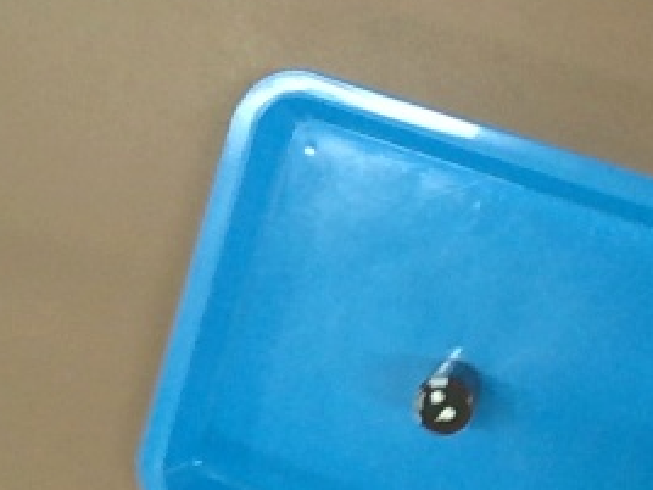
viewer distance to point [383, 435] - 0.53 metres.
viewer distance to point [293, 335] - 0.54 metres.
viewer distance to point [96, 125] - 0.56 metres.
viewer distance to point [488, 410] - 0.51 metres.
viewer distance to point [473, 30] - 0.50 metres.
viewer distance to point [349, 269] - 0.53 metres.
